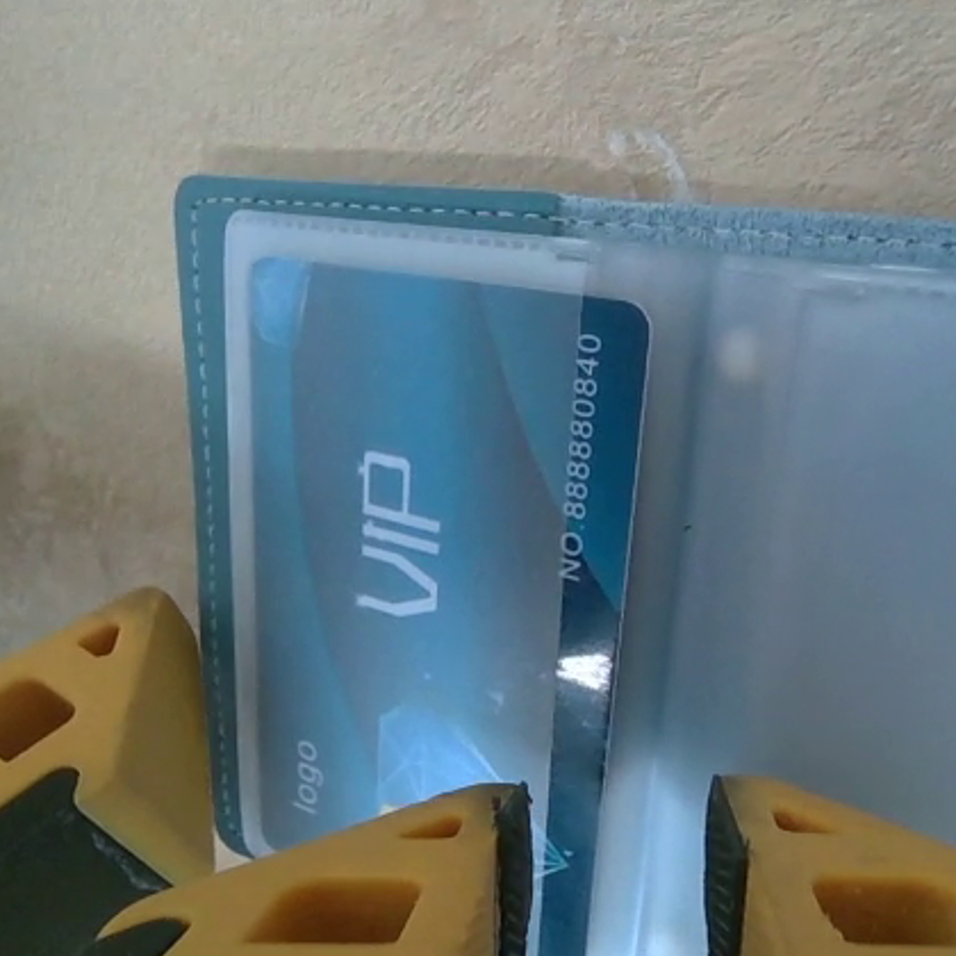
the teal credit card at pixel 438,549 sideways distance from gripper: 2.2 cm to the left
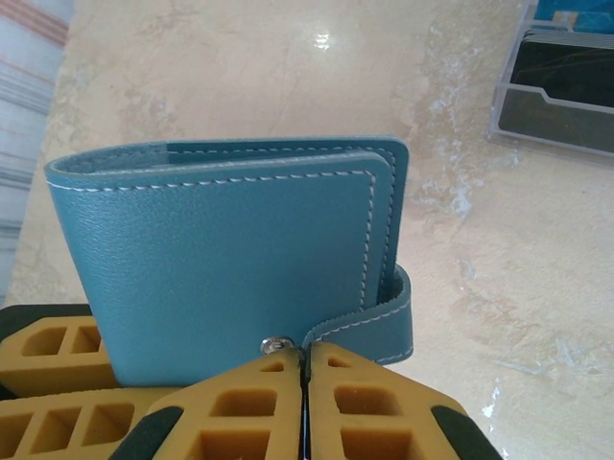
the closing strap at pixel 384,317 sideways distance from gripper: 1.9 cm to the right
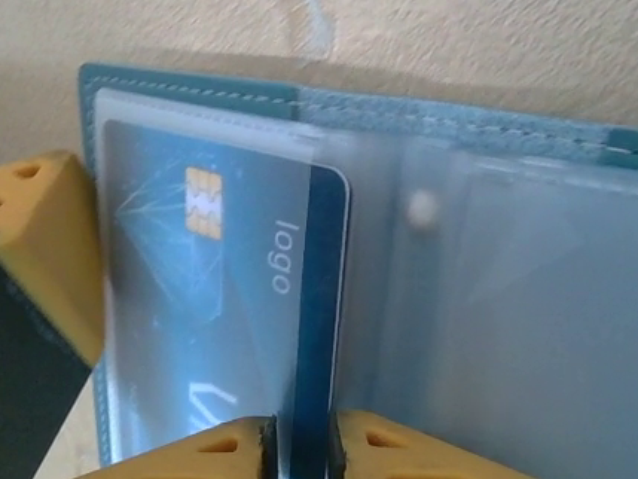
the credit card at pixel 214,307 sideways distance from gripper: 1.6 cm to the left
